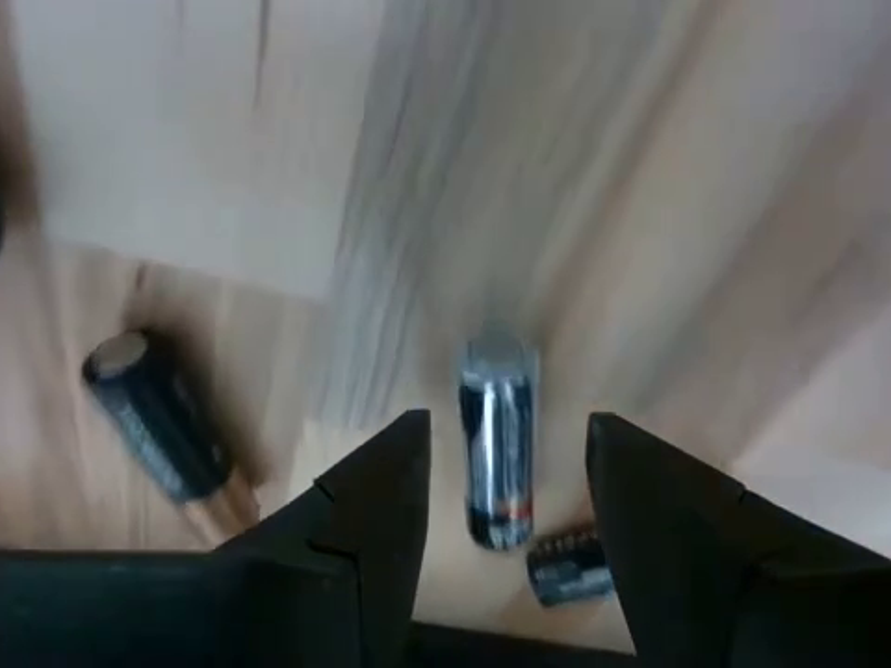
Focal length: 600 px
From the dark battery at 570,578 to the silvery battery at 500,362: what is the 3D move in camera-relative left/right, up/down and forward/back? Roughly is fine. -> Left by 2 centimetres; up by 5 centimetres; back by 4 centimetres.
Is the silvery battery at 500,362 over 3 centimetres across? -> No.
